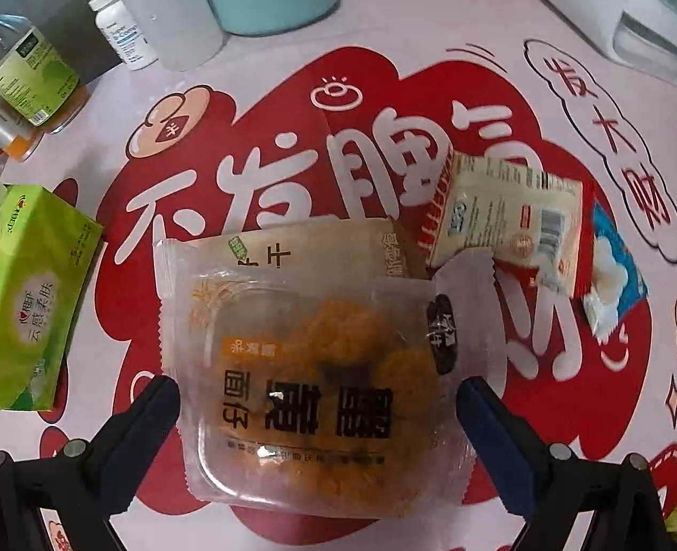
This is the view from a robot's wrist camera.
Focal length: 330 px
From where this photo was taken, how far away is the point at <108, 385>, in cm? 14.6 cm
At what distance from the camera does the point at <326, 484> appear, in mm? 93 mm
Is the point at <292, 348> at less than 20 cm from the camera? yes
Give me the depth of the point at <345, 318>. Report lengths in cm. 9.9 cm
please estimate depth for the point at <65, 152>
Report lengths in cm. 21.7 cm
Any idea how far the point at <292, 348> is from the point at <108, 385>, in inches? 5.2 in
